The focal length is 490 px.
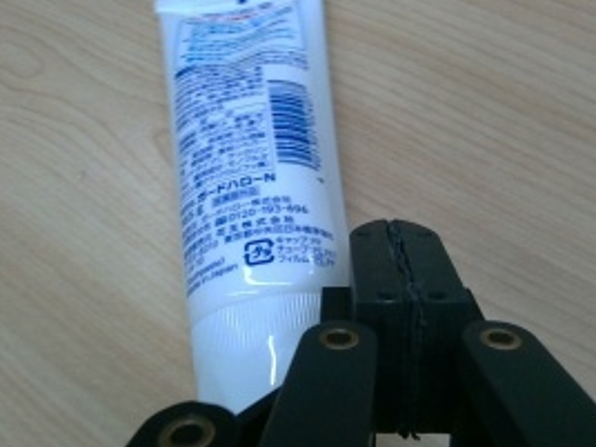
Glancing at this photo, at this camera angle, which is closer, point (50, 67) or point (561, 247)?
point (561, 247)

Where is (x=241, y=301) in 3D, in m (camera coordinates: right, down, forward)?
(-0.013, 0.019, 0.117)

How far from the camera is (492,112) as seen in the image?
0.155m

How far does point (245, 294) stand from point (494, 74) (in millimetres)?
114

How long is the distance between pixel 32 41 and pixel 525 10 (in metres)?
0.183

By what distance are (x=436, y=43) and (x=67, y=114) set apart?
0.428ft

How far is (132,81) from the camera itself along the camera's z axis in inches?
6.94

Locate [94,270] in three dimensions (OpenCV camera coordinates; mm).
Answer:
(-59, 14, 148)

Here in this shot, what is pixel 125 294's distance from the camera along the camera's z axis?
5.66 inches

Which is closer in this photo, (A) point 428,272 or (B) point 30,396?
(A) point 428,272

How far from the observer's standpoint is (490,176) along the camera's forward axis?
146 millimetres

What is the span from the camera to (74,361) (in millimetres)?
138

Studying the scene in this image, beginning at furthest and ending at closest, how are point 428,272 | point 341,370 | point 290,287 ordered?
1. point 290,287
2. point 428,272
3. point 341,370

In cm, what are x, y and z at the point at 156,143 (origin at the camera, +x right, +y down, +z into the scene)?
(-4.6, -2.6, 16.4)

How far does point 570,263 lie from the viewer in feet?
0.434

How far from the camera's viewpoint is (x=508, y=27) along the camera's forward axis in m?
0.170

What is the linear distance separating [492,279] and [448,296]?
2.59 inches

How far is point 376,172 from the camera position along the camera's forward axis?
0.496 feet

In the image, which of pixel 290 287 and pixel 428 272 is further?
pixel 290 287

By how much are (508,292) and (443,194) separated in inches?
1.38

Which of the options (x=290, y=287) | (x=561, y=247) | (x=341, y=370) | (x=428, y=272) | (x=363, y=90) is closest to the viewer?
(x=341, y=370)

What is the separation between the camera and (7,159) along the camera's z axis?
0.551 feet

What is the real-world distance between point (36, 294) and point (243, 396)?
0.084 metres
